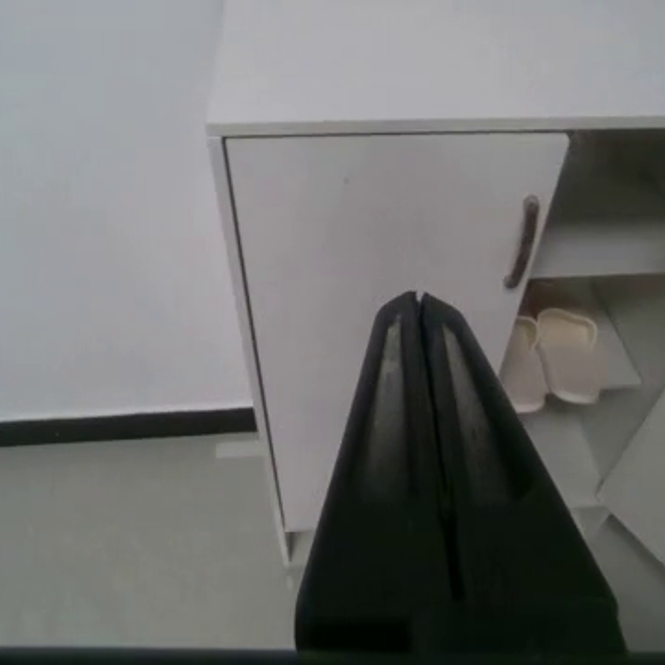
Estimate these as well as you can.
I need the width of the slipper at pixel (566, 326).
A) 7.2 centimeters B) 3.8 centimeters C) 2.0 centimeters
Answer:
A
